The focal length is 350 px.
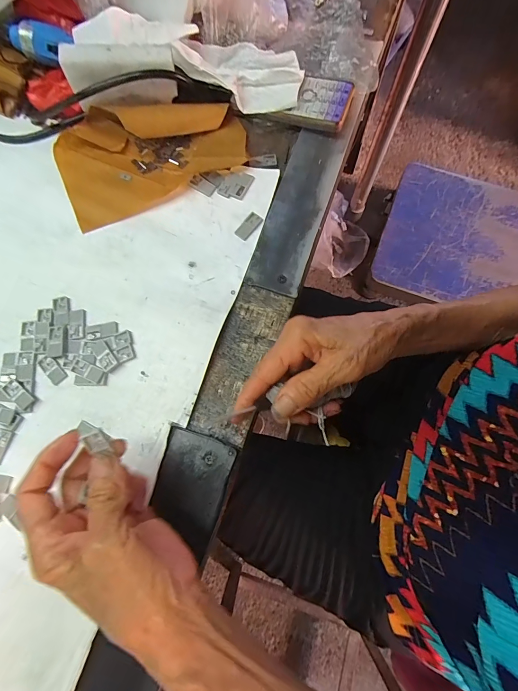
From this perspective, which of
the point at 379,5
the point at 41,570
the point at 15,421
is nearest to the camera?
the point at 41,570

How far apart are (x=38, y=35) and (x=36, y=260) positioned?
25.1 centimetres

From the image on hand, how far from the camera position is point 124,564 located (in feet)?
0.567

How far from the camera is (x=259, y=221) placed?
339 mm

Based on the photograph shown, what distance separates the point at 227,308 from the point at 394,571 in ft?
0.880

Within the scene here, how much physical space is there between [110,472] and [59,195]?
0.298m

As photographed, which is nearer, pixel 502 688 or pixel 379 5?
pixel 502 688

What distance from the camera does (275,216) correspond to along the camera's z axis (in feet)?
1.116

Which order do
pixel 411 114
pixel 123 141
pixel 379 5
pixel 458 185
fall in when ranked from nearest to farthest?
pixel 123 141, pixel 379 5, pixel 458 185, pixel 411 114

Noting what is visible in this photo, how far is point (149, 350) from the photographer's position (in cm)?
30.3

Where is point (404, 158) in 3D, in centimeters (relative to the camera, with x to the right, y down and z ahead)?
(50.6, -65.1, 120.8)

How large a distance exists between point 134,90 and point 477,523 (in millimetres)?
487

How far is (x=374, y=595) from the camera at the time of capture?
305 mm

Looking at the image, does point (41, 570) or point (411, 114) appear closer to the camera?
point (41, 570)

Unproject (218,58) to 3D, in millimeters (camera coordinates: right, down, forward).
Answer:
(-45, -319, 385)

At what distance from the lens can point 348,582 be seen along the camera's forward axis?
0.313 meters

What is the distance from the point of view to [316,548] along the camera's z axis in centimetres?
31.9

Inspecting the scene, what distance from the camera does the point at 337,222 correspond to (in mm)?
1039

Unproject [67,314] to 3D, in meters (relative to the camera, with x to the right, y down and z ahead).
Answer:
(-0.176, -0.028, 0.320)

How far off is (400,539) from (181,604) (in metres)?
0.196

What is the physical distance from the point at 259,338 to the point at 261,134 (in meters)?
0.233

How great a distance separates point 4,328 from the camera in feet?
1.042

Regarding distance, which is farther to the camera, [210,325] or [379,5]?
[379,5]
